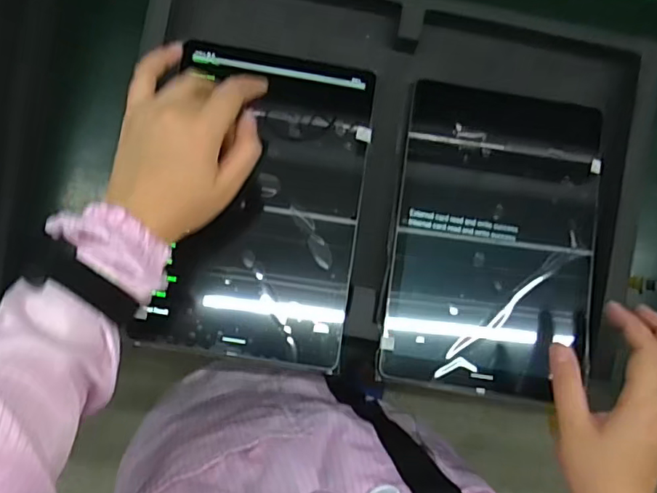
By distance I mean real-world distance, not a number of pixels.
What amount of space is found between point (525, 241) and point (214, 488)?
31.0 cm

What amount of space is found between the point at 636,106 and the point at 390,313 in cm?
27.2

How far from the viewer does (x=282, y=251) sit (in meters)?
0.446

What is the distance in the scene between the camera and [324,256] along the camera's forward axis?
0.447 metres

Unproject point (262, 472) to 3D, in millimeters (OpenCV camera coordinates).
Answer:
(-43, 146, 350)

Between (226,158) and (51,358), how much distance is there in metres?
0.161

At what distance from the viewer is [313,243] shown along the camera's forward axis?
44.7 cm

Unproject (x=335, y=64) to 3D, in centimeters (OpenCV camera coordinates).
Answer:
(0.6, -15.8, 48.3)

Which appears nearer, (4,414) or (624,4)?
(4,414)

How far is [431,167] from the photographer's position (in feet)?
1.551

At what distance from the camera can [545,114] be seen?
0.495m

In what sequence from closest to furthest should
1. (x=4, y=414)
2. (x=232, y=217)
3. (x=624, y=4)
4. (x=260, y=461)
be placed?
1. (x=4, y=414)
2. (x=260, y=461)
3. (x=232, y=217)
4. (x=624, y=4)

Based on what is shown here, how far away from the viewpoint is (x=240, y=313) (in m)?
0.431

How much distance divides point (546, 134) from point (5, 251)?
48.3cm

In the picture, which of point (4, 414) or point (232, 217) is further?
point (232, 217)

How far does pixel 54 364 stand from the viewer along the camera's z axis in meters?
0.287

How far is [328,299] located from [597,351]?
226 mm

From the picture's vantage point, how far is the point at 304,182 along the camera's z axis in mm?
459

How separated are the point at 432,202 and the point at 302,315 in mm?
145

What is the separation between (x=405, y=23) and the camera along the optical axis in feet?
1.538

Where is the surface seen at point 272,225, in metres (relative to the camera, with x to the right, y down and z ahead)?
(-0.045, -0.017, 0.447)

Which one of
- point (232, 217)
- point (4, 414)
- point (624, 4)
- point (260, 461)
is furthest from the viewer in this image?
point (624, 4)

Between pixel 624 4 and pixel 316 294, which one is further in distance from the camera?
pixel 624 4
